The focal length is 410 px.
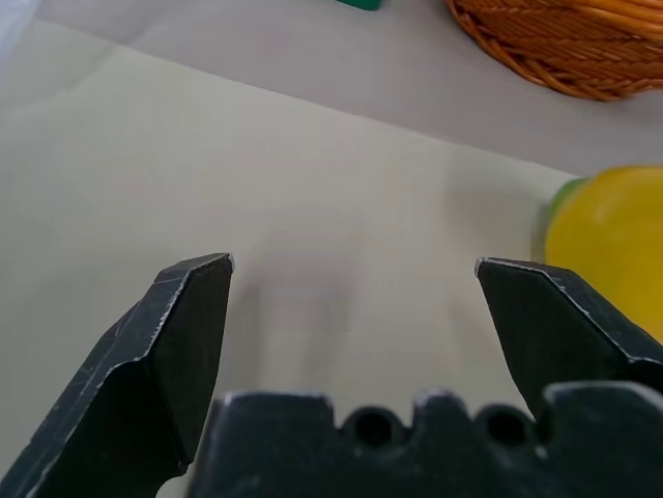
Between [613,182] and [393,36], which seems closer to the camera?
[613,182]

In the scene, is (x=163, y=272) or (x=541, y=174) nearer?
(x=163, y=272)

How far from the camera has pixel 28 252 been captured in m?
0.107

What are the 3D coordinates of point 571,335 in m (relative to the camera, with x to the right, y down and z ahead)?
(0.042, 0.015, 0.070)

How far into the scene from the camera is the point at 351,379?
111mm

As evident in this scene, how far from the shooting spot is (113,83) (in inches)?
6.00

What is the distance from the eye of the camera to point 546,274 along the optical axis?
78 mm

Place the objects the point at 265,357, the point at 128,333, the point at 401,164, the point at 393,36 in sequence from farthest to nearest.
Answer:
the point at 393,36
the point at 401,164
the point at 265,357
the point at 128,333

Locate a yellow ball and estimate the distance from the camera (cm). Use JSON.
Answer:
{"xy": [611, 242], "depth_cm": 11.9}

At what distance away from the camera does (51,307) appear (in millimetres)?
100

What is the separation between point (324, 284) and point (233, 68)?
110mm

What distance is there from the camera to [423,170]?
0.561ft

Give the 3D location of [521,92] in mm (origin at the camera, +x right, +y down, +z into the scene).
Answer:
(117, -92, 241)

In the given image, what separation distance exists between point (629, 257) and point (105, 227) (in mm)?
152

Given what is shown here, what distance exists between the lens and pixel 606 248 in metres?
0.120

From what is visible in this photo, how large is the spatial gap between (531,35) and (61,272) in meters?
0.249

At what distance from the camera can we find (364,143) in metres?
0.171

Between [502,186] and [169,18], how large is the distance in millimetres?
170
